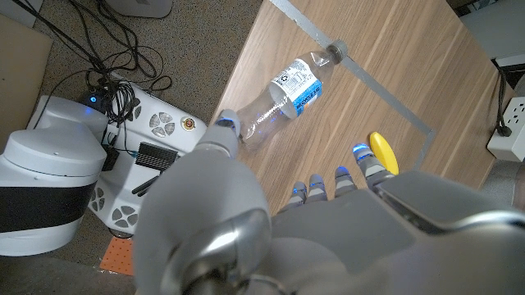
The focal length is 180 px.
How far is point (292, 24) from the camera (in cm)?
30.7
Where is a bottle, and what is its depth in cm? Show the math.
Position in the image: (296, 87)
Endpoints: (277, 75), (306, 108)
Apparent size = √((306 - 277)² + (108 - 75)²) = 44 px
Real size ≈ 6.1 cm
Distance = focal length · real size / apparent size = 180 · 6.1 / 44 = 25.0 cm
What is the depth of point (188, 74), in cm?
103.7
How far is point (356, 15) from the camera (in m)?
0.334
